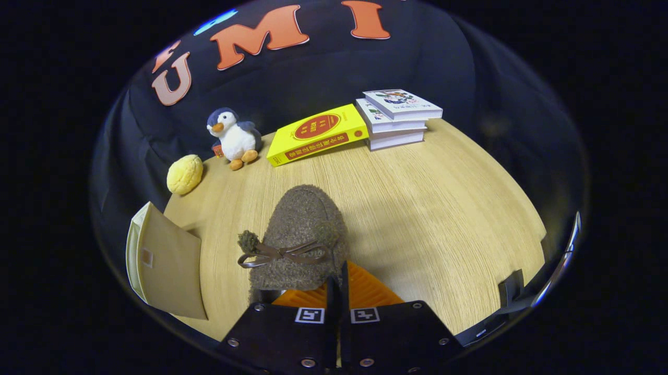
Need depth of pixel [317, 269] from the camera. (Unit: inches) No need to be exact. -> 4 inches
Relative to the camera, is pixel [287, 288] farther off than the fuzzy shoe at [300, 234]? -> No
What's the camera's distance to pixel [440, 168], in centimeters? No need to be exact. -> 32 centimeters
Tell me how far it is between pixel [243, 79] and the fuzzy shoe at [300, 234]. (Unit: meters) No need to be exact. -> 0.70 meters
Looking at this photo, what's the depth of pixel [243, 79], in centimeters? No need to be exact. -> 43 centimeters
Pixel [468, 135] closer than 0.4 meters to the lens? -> No
